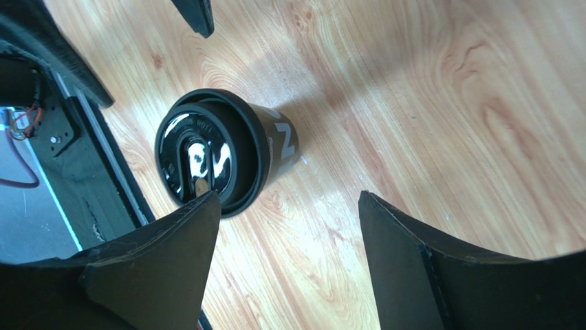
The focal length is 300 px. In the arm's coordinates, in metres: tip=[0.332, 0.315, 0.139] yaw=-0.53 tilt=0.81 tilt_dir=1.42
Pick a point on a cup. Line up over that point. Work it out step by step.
Cup: pixel (226, 142)
Going straight down, the gripper lands at: (338, 164)
Offset right in the image: about -0.046 m
Offset up in the image: about 0.025 m
Image right, in the arm's axes = (cos(yaw), sin(yaw)) = (cos(-0.53), sin(-0.53)) = (0.863, -0.506)
Image up, in the arm's axes = (-sin(yaw), cos(yaw)) = (0.506, 0.863)
Move = offset right * image right + offset up * image up = -0.046 * (0.863, -0.506) + 0.025 * (0.506, 0.863) = (-0.027, 0.045) m
Goal = tip + move = (0.332, 0.315) + (-0.027, 0.045) = (0.305, 0.360) m
Length of the move = sqrt((-0.027)^2 + 0.045^2) = 0.052 m
Lined up before moving (within 0.02 m)? 0.052 >= 0.02, so no
